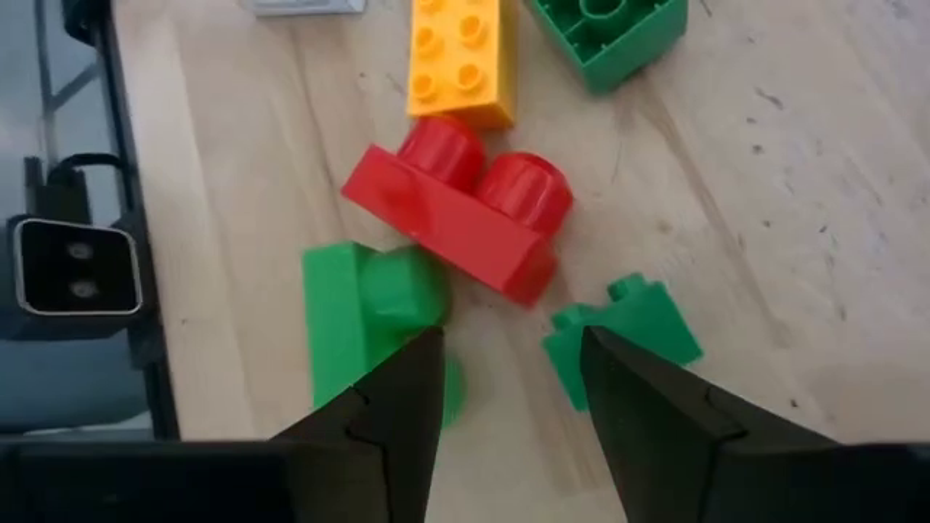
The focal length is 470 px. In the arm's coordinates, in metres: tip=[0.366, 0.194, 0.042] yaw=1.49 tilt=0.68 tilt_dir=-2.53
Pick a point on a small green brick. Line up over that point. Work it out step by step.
Small green brick: at (641, 317)
Where the gripper would land: (534, 342)
Gap right in the picture ~ 0.027 m
Gap up in the picture ~ 0.006 m
Picture right, in the arm's axes = (cos(yaw), sin(yaw)) = (cos(1.49), sin(1.49)) = (0.081, 0.997)
Picture up, in the arm's axes = (-sin(yaw), cos(yaw)) = (-0.997, 0.081)
Move = gap right * picture right + gap up * picture up = 0.027 * (0.081, 0.997) + 0.006 * (-0.997, 0.081) = (-0.004, 0.027) m
New position = tip + move = (0.366, 0.194) + (-0.004, 0.027) = (0.362, 0.221) m
Distance to move = sqrt((-0.004)**2 + 0.027**2) = 0.027 m
Lined up before the move (within 0.02 m)? 0.027 >= 0.02, so no
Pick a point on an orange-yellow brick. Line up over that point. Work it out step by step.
Orange-yellow brick: at (462, 29)
Where the gripper would land: (534, 342)
Gap right in the picture ~ -0.021 m
Gap up in the picture ~ 0.096 m
Picture right, in the arm's axes = (cos(yaw), sin(yaw)) = (cos(1.49), sin(1.49)) = (0.081, 0.997)
Picture up, in the arm's axes = (-sin(yaw), cos(yaw)) = (-0.997, 0.081)
Move = gap right * picture right + gap up * picture up = -0.021 * (0.081, 0.997) + 0.096 * (-0.997, 0.081) = (-0.097, -0.013) m
New position = tip + move = (0.366, 0.194) + (-0.097, -0.013) = (0.269, 0.181) m
Distance to move = sqrt((-0.097)**2 + (-0.013)**2) = 0.098 m
Lined up before the move (within 0.02 m)? 0.098 >= 0.02, so no
